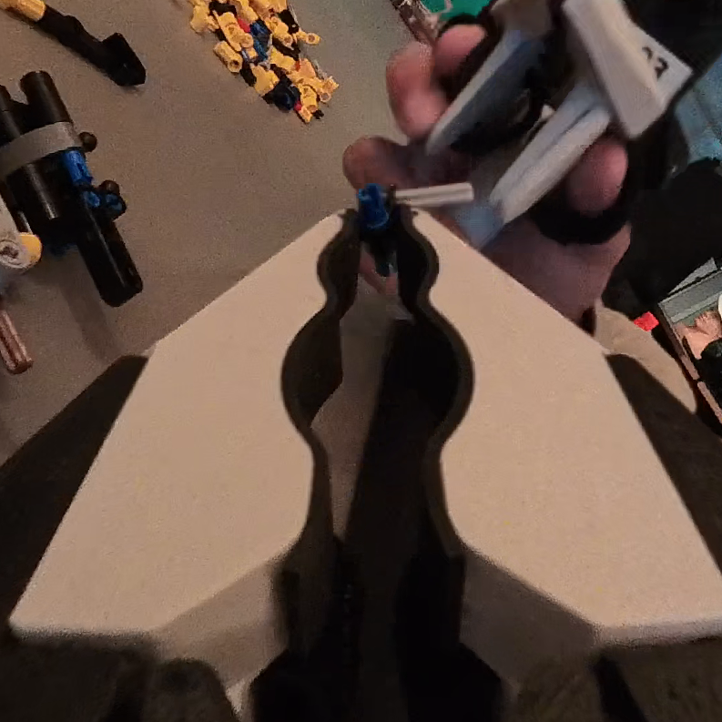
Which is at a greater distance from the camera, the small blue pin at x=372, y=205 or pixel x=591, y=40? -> pixel x=591, y=40
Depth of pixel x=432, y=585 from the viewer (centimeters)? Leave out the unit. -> 23.9
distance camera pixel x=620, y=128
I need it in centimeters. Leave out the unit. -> 20.5
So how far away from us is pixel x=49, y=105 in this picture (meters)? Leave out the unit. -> 0.183
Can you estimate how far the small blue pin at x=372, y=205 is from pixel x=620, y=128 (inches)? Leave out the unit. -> 4.3
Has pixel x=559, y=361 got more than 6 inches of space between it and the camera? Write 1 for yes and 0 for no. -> 0
